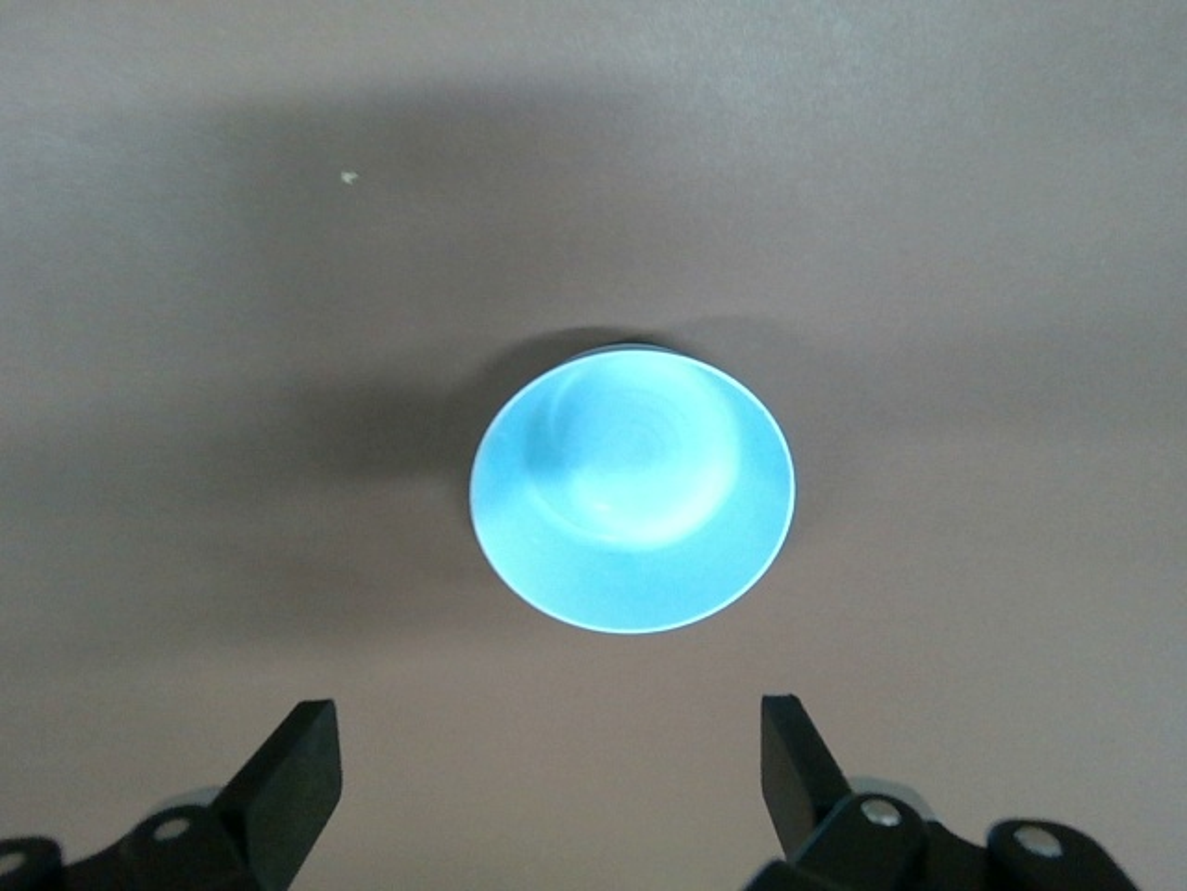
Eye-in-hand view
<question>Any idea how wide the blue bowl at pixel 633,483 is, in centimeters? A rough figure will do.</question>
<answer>12 cm</answer>
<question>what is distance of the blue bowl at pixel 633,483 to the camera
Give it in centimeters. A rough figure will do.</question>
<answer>30 cm</answer>
